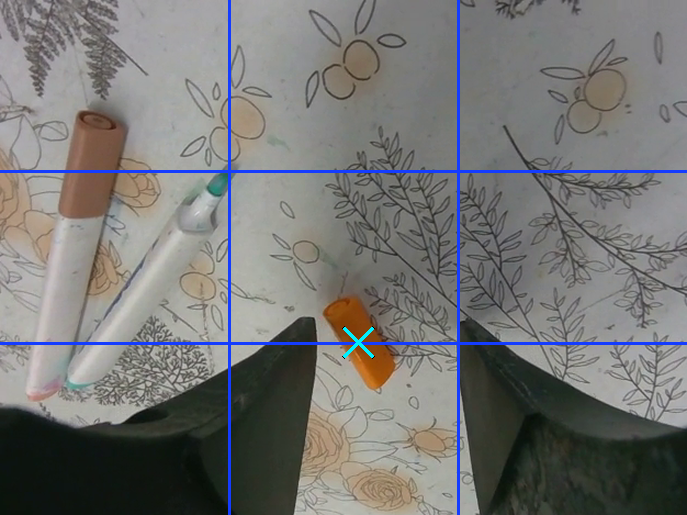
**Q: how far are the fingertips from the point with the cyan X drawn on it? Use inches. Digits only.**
0.5

